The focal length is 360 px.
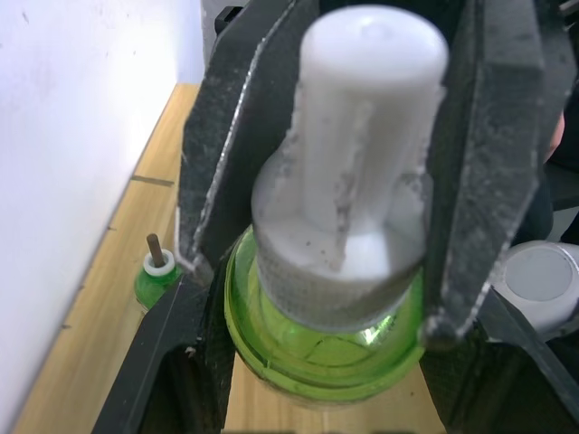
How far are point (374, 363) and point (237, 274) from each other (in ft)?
0.101

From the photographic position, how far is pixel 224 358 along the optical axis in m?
0.067

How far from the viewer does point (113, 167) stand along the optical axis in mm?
376

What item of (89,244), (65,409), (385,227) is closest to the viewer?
(385,227)

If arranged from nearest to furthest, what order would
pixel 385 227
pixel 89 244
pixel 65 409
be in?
pixel 385 227
pixel 65 409
pixel 89 244

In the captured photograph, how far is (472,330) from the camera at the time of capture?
2.38 inches

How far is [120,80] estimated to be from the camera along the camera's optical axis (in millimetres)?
385

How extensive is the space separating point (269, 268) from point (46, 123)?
28.7cm

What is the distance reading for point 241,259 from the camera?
7.2 cm

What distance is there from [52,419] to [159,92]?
40.1 centimetres

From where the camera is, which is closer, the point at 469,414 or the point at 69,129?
the point at 469,414

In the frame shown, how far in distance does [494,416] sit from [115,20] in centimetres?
44.1

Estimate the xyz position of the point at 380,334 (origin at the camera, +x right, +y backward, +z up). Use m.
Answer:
(0.017, -0.067, -0.022)

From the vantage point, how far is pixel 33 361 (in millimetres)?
268

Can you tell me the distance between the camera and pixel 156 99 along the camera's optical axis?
1.595ft

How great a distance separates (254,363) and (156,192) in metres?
0.362

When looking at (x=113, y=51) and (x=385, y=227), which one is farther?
(x=113, y=51)

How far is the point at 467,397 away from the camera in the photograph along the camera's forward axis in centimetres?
6.4

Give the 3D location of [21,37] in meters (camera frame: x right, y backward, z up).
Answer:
(-0.181, -0.243, 0.122)

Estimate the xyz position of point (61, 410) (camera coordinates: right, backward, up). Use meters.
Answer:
(-0.158, -0.249, -0.136)

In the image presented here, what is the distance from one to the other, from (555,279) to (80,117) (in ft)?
1.459

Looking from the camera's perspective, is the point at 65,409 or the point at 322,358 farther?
the point at 65,409

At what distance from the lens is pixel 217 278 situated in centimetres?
6.7
